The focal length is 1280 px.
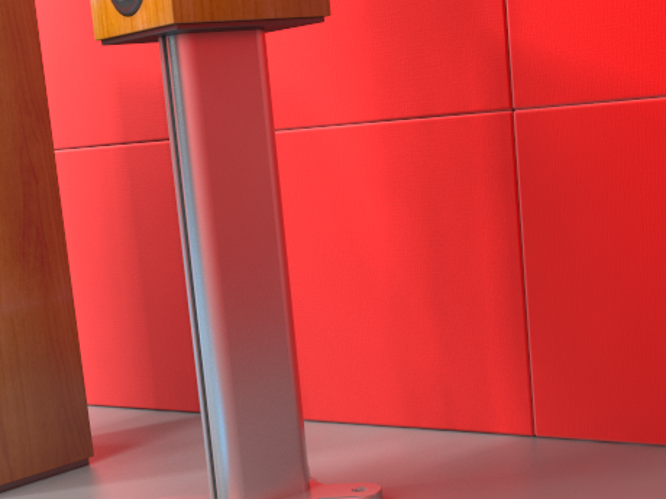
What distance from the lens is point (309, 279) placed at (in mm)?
2165

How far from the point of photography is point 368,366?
2125mm

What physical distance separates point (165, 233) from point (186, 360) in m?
0.24

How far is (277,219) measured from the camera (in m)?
1.68

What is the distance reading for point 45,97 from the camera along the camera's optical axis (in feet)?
6.53

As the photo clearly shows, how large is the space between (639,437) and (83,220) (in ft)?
3.69

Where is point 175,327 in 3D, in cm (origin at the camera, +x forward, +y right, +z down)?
(234, -29, 14)

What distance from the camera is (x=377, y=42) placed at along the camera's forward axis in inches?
79.9

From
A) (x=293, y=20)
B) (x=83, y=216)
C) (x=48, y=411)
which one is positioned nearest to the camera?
(x=293, y=20)

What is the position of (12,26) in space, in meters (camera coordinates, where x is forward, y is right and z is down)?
(1.95, -0.48, -0.33)

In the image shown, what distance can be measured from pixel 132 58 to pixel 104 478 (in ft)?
2.53

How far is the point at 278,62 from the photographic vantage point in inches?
84.1

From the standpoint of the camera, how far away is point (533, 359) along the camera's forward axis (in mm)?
1958

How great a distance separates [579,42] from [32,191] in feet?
2.77

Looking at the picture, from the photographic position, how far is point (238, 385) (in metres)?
1.65

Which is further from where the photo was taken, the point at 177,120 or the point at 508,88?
the point at 508,88

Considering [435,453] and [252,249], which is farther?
[435,453]

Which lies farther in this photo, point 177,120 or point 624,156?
point 624,156

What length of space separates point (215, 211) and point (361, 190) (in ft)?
1.64

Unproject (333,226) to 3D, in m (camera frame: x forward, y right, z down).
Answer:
(2.12, 0.00, -0.04)

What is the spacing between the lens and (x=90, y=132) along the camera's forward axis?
7.83ft

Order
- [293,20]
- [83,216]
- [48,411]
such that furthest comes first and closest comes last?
1. [83,216]
2. [48,411]
3. [293,20]

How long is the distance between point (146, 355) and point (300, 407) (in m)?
0.74
